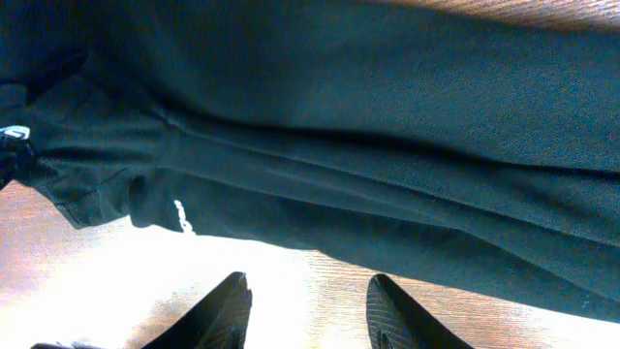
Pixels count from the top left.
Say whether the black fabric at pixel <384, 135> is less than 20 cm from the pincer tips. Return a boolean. True
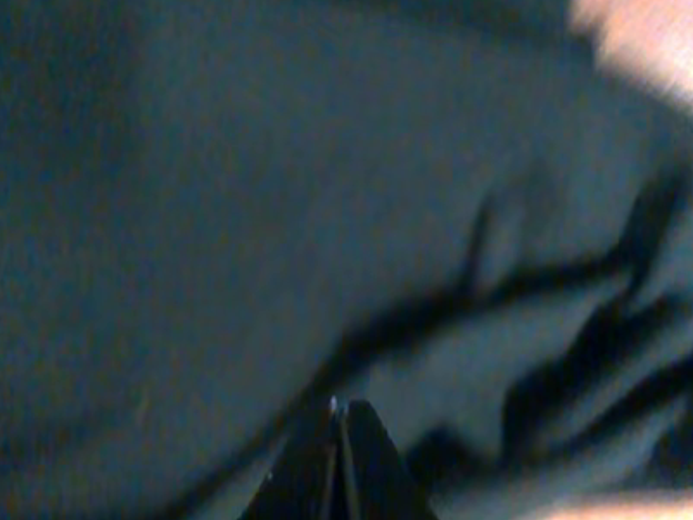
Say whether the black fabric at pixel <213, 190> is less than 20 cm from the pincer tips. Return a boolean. True
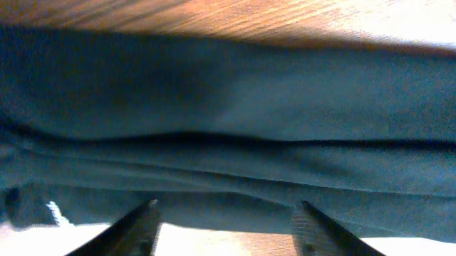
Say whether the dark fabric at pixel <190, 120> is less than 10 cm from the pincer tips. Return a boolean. True
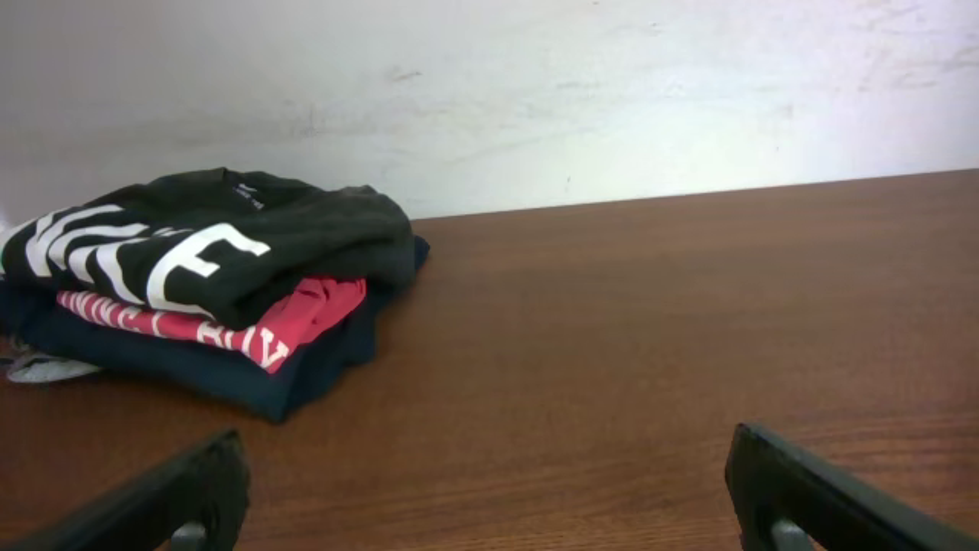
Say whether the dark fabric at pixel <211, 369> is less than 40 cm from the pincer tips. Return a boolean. True
